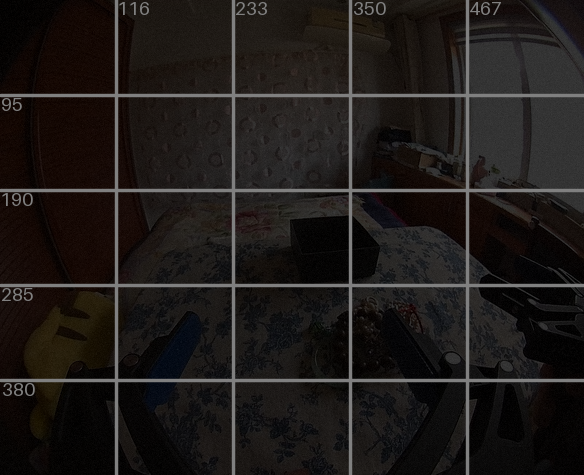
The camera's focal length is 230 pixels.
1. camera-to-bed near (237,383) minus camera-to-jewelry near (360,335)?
-3.7 centimetres
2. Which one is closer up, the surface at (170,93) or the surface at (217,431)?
The surface at (217,431)
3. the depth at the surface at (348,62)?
162.0 centimetres
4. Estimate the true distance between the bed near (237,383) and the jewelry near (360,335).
15.1 centimetres
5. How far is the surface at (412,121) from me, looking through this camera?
173.2 centimetres
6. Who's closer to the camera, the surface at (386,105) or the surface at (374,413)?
The surface at (374,413)
